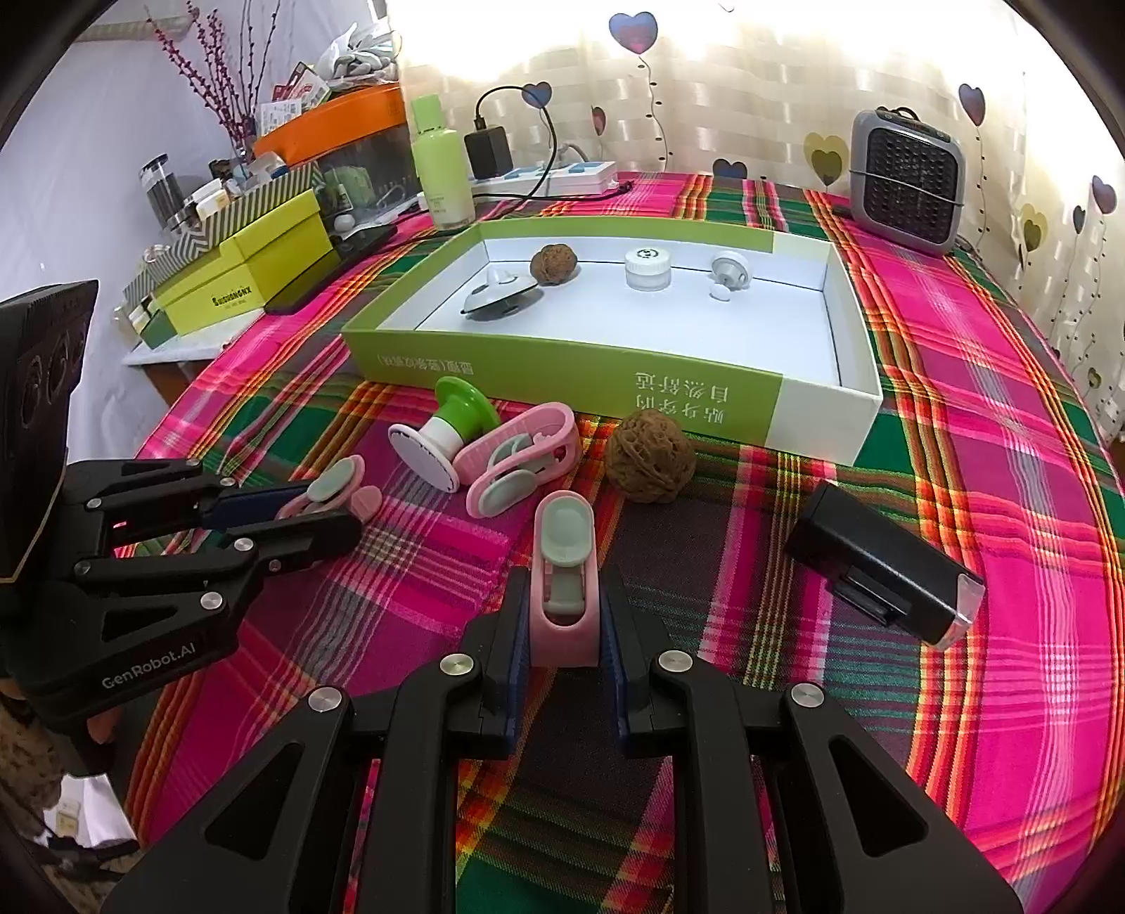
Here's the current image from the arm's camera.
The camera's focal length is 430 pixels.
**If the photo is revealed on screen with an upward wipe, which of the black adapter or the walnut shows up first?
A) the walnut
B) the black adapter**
A)

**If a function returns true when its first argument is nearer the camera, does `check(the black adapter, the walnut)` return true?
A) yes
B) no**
B)

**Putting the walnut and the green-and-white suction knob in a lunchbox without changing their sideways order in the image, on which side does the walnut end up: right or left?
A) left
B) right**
B)

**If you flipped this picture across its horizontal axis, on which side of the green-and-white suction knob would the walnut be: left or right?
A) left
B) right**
B)

